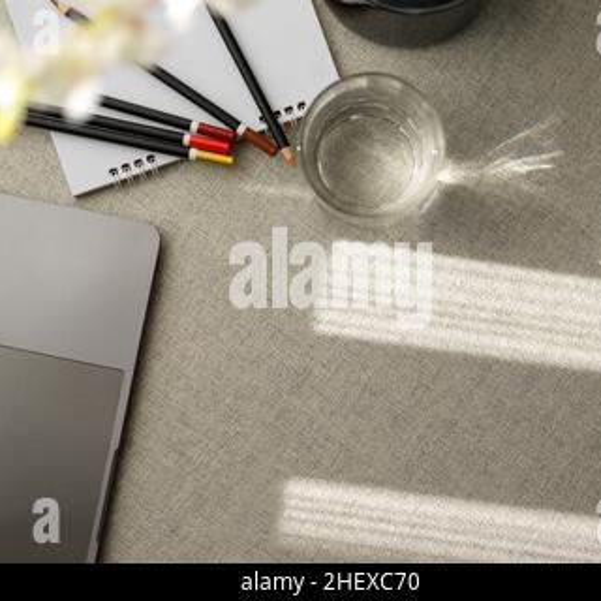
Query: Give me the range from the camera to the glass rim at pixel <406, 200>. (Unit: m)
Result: 0.773 meters
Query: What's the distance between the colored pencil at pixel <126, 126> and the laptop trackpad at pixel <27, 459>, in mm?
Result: 208 millimeters
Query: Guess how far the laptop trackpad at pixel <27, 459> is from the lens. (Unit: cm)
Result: 77.0 centimeters
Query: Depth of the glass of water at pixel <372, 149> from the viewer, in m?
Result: 0.798 meters
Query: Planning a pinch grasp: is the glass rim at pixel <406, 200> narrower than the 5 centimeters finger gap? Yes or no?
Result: no
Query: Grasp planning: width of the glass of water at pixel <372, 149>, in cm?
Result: 8.9 centimeters
